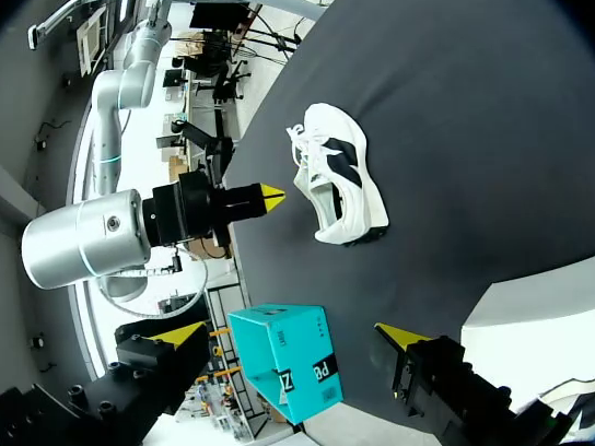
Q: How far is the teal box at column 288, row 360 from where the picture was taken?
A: 47.4 centimetres
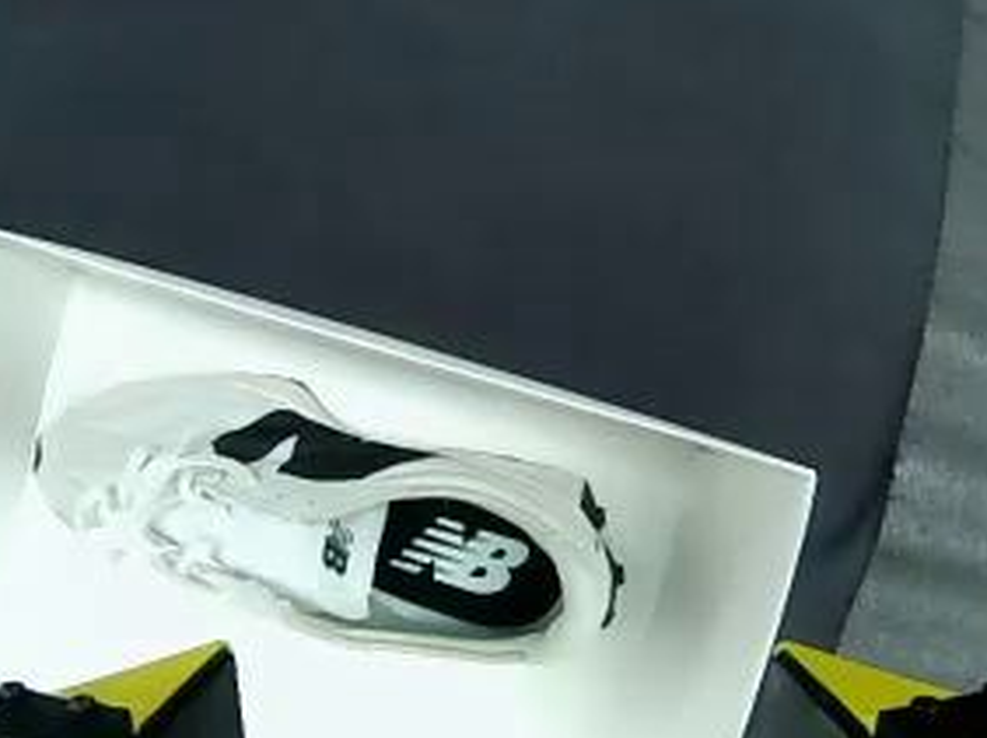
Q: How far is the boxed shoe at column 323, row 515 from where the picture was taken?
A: 28.5 centimetres
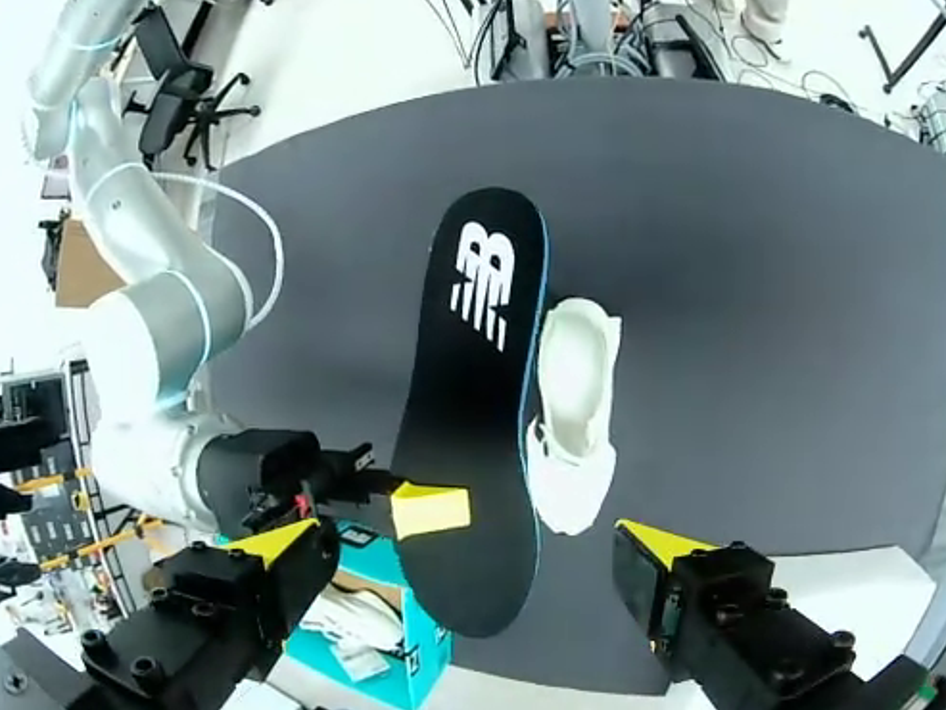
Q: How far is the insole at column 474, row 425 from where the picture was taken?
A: 19.9 centimetres
